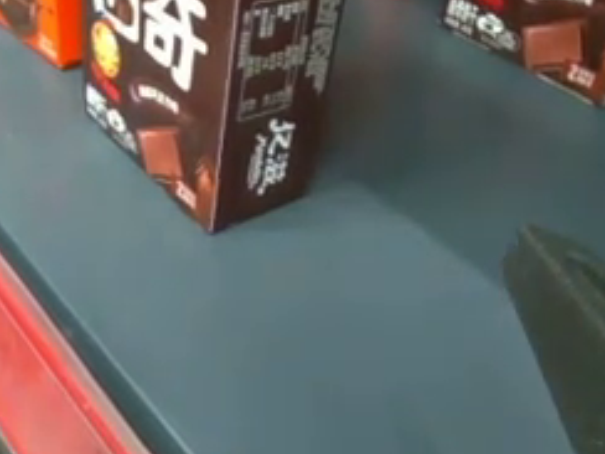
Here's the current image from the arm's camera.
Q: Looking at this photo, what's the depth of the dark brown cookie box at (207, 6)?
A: 26.8 cm
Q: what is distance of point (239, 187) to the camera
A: 30.1 cm
